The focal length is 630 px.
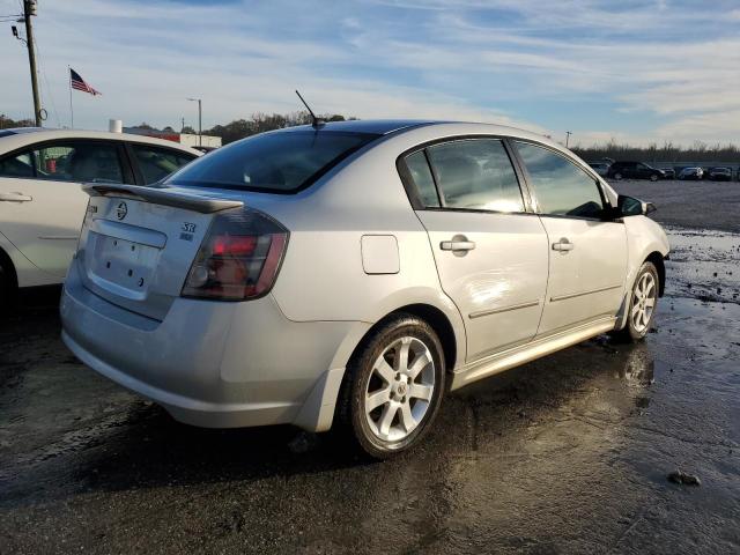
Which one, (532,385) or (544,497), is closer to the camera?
(544,497)

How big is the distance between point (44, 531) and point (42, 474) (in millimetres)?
483

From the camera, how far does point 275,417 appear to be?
105 inches

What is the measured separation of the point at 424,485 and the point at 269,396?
0.85 m

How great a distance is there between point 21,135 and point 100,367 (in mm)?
3274

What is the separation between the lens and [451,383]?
3340mm

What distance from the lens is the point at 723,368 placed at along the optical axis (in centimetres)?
466

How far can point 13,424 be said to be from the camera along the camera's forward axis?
130 inches

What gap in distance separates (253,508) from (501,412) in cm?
171

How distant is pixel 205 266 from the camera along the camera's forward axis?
2.49 metres

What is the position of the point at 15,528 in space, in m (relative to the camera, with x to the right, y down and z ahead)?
(-1.36, 0.96, 2.40)

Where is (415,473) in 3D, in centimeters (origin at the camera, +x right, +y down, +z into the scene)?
(22, 93, 296)

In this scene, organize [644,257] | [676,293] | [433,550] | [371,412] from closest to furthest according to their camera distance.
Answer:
[433,550] → [371,412] → [644,257] → [676,293]

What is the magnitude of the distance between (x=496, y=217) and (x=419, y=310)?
0.82 m

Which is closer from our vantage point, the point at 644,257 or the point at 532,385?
the point at 532,385

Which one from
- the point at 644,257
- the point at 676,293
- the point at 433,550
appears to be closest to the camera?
the point at 433,550

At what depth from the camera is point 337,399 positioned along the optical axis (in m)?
2.77

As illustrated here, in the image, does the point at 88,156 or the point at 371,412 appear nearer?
the point at 371,412

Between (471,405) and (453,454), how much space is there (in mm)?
711

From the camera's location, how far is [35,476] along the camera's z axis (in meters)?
2.79

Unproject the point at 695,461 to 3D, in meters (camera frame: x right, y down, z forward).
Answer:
(1.64, 0.93, 3.17)

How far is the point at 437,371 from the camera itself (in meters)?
3.19

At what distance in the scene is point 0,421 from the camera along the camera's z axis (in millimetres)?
3348
